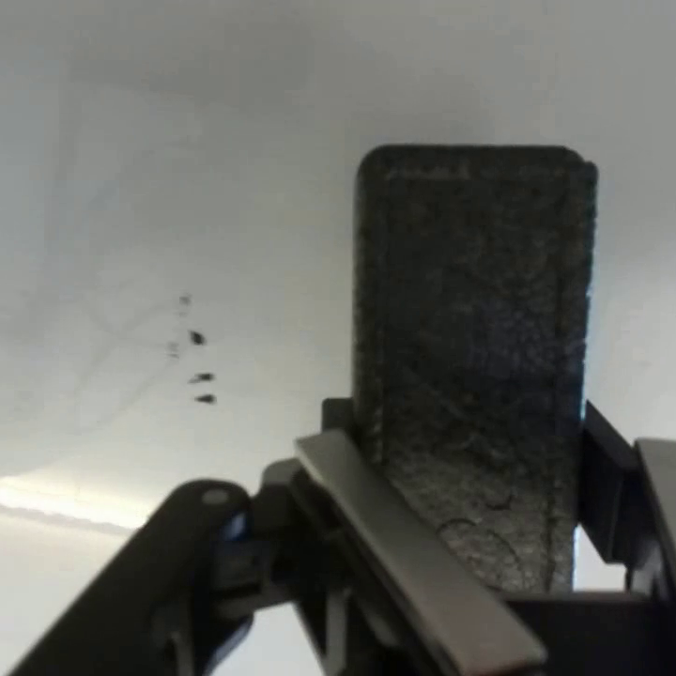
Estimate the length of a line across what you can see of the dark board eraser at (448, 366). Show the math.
True size ≈ 4.8 cm
Endpoints: (353, 363), (584, 371)
Size in the image = √((584 - 353)² + (371 - 363)²) = 231 px
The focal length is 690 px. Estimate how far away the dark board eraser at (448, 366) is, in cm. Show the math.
Depth = focal length × true size / size in the image = 690 × 4.8 / 231 = 14.3 cm
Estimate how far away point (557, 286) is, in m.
0.141
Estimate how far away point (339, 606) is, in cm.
10.3
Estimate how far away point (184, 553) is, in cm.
9.8
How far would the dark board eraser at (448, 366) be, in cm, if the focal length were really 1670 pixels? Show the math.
Depth = focal length × true size / size in the image = 1670 × 4.8 / 231 = 34.7 cm
